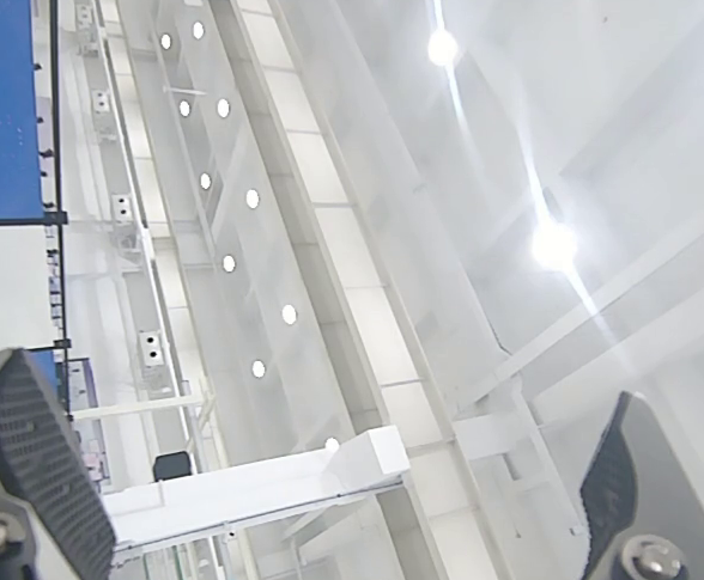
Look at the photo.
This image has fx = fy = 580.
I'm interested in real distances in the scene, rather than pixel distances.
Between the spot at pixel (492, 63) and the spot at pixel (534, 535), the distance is 3.92 m.
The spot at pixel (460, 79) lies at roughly 5.14 m from the camera.
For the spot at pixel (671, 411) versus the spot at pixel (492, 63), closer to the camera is the spot at pixel (671, 411).
